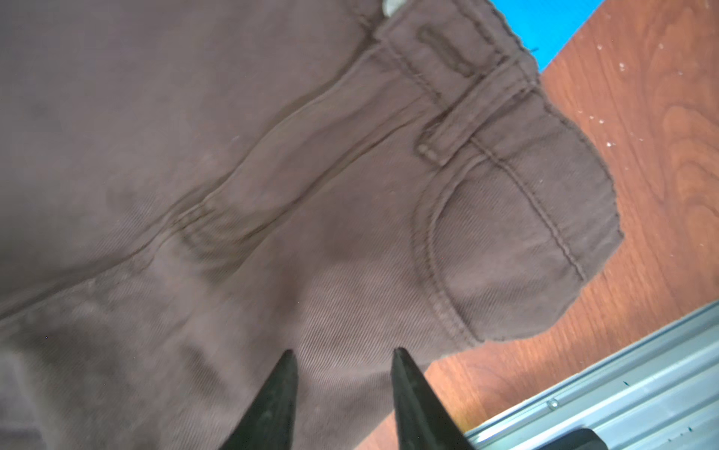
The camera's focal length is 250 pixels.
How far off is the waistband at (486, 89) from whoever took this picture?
It's about 10.9 centimetres away.

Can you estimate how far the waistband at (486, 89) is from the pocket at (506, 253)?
My estimate is 6.7 centimetres.

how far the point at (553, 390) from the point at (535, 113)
They're about 19.8 centimetres apart.

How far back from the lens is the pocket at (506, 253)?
10.8 centimetres or so.

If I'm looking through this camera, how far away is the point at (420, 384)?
Estimated at 7.4 centimetres.

